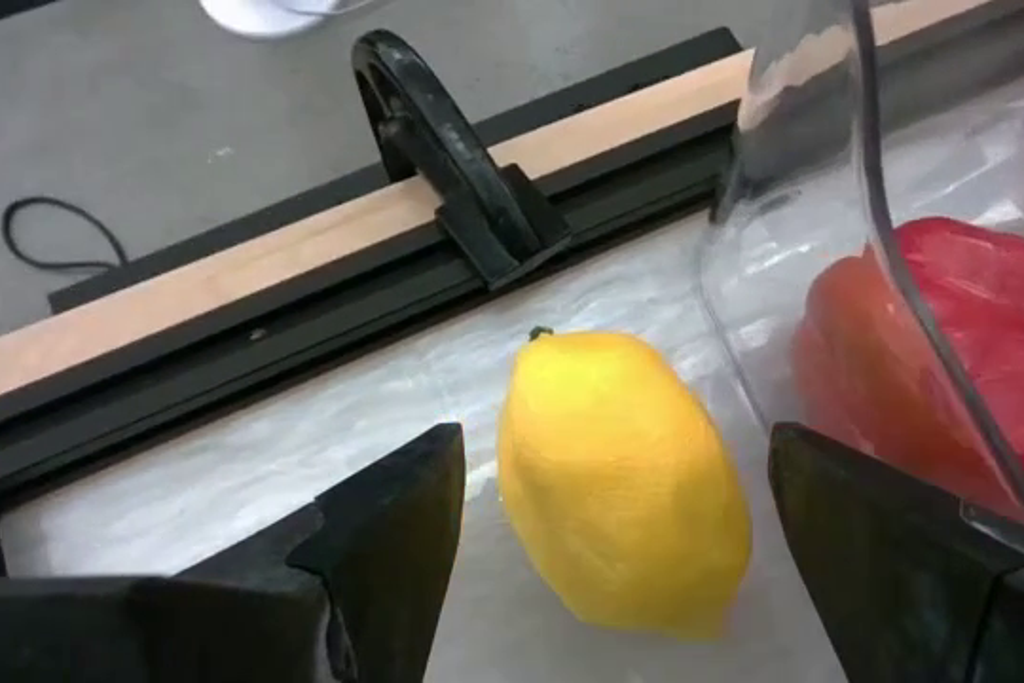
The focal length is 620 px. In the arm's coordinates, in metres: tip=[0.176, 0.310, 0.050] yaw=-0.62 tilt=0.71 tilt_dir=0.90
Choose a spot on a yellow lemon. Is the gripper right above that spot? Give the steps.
Yellow lemon: at (624, 482)
Where the gripper would land: (618, 454)
Error right in the image: about 0.001 m
Error up in the image: about -0.005 m
Image right, in the arm's axes = (cos(yaw), sin(yaw)) = (cos(-0.62), sin(-0.62)) = (0.814, -0.581)
Image up, in the arm's axes = (-sin(yaw), cos(yaw)) = (0.581, 0.814)
Move = error right * image right + error up * image up = 0.001 * (0.814, -0.581) + (-0.005) * (0.581, 0.814) = (-0.002, -0.005) m
Target = tip + move = (0.176, 0.310) + (-0.002, -0.005) = (0.174, 0.305) m
Distance to move = sqrt((-0.002)^2 + (-0.005)^2) = 0.005 m
Lined up (within 0.02 m)? 0.005 < 0.02, so yes
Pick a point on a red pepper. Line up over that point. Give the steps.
Red pepper: at (1011, 361)
Where the gripper would land: (618, 454)
Error right in the image: about 0.070 m
Error up in the image: about 0.014 m
Image right, in the arm's axes = (cos(yaw), sin(yaw)) = (cos(-0.62), sin(-0.62)) = (0.814, -0.581)
Image up, in the arm's axes = (-sin(yaw), cos(yaw)) = (0.581, 0.814)
Move = error right * image right + error up * image up = 0.070 * (0.814, -0.581) + 0.014 * (0.581, 0.814) = (0.065, -0.029) m
Target = tip + move = (0.176, 0.310) + (0.065, -0.029) = (0.241, 0.281) m
Distance to move = sqrt(0.065^2 + (-0.029)^2) = 0.071 m
Already lined up (within 0.02 m)? 0.071 >= 0.02, so no
